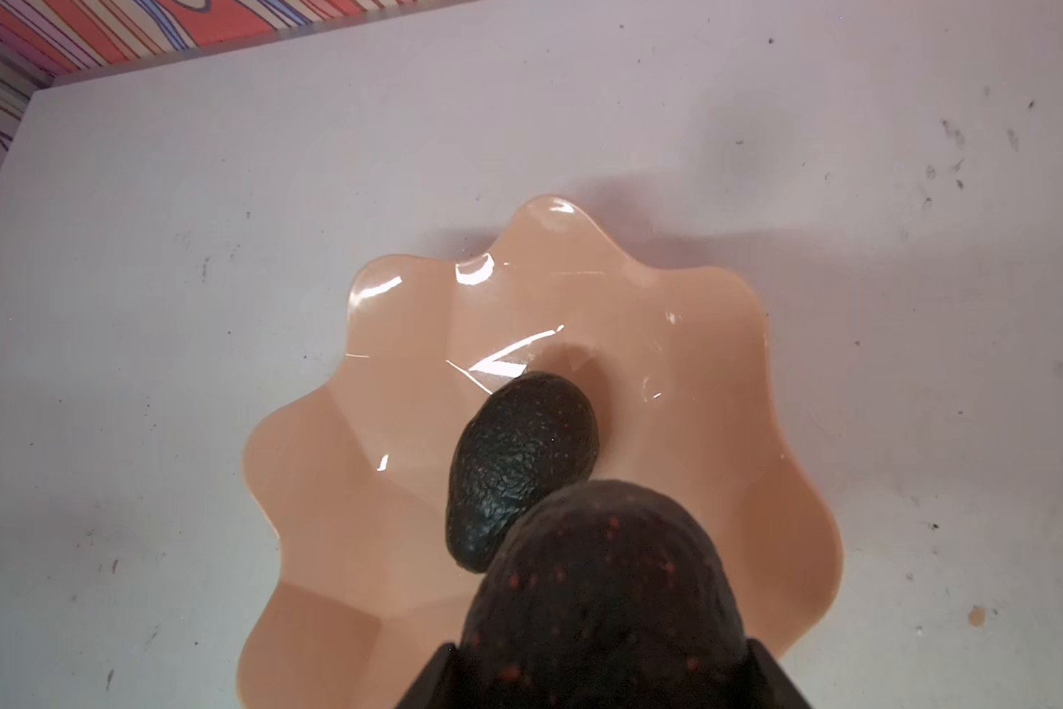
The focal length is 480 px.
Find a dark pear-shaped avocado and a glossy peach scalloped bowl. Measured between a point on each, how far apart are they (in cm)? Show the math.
Dark pear-shaped avocado: at (531, 440), depth ≈ 20.3 cm
Glossy peach scalloped bowl: at (654, 335), depth ≈ 22.5 cm
Difference across the image ≈ 7.0 cm
Depth difference = 22.5 − 20.3 = 2.2 cm
Total distance = √(difference across the image² + depth difference²) = √(7.0² + 2.2²) = 7.3 cm
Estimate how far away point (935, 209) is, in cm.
24.5
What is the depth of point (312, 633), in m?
0.215
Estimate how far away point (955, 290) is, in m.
0.233
